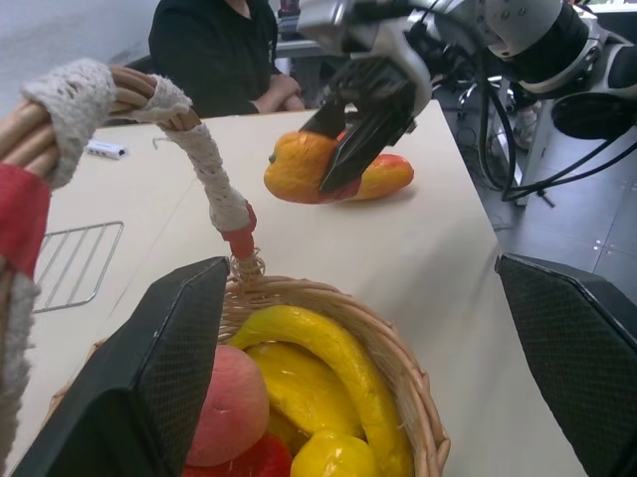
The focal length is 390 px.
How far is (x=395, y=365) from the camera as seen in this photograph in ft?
0.744

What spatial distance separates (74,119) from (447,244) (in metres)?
0.402

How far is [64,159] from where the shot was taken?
96 mm

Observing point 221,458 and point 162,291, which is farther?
point 221,458

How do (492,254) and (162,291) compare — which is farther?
(492,254)

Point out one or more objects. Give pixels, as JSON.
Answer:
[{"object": "person", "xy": [224, 55]}]

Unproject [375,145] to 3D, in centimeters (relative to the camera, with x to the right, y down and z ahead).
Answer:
(3.6, -5.9, 24.5)

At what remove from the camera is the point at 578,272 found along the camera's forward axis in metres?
0.079

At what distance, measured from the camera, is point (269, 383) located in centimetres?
28.2

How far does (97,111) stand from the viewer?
0.098 metres

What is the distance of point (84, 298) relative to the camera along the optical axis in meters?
0.446

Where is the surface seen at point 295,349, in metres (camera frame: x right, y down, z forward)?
(-0.017, 0.079, 0.285)

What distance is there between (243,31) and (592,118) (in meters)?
0.959

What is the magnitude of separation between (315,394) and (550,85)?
294mm

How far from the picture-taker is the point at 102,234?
0.543m

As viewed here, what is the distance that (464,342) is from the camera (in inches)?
13.45

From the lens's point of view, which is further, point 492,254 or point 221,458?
point 492,254

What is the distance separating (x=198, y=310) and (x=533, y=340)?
73 millimetres
